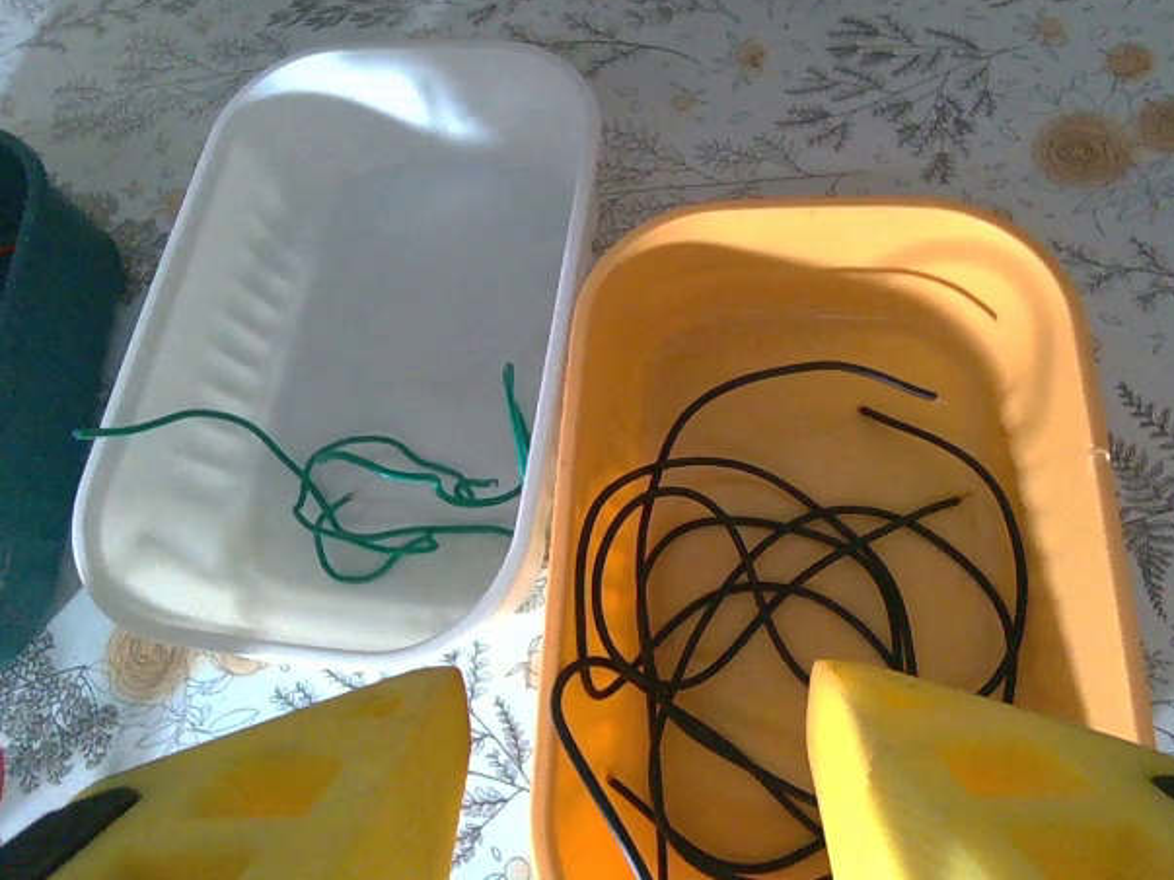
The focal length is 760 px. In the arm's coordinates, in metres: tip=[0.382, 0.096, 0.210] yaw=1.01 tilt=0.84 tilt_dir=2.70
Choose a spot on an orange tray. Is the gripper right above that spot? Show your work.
Orange tray: at (818, 219)
Spot straight below the gripper: (705, 717)
Gap right in the picture ≈ 0.051 m
Gap up in the picture ≈ 0.160 m
Picture right, in the arm's axes = (cos(yaw), sin(yaw)) = (cos(1.01), sin(1.01)) = (0.532, 0.847)
Picture up, in the arm's axes = (-sin(yaw), cos(yaw)) = (-0.847, 0.532)
Move = gap right × picture right + gap up × picture up = 0.051 × (0.532, 0.847) + 0.160 × (-0.847, 0.532) = (-0.108, 0.128) m
Goal = tip + move = (0.382, 0.096) + (-0.108, 0.128) = (0.274, 0.224) m
Distance to move = √((-0.108)² + 0.128²) = 0.167 m
Lined up (within 0.02 m)? 0.167 ≥ 0.02, so no
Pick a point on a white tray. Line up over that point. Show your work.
White tray: at (351, 199)
Spot straight below the gripper: (705, 717)
Gap right in the picture ≈ -0.156 m
Gap up in the picture ≈ 0.236 m
Picture right, in the arm's axes = (cos(yaw), sin(yaw)) = (cos(1.01), sin(1.01)) = (0.532, 0.847)
Picture up, in the arm's axes = (-sin(yaw), cos(yaw)) = (-0.847, 0.532)
Move = gap right × picture right + gap up × picture up = -0.156 × (0.532, 0.847) + 0.236 × (-0.847, 0.532) = (-0.283, -0.007) m
Goal = tip + move = (0.382, 0.096) + (-0.283, -0.007) = (0.099, 0.089) m
Distance to move = √((-0.283)² + (-0.007)²) = 0.283 m
Lined up before moving (within 0.02 m)? 0.283 ≥ 0.02, so no
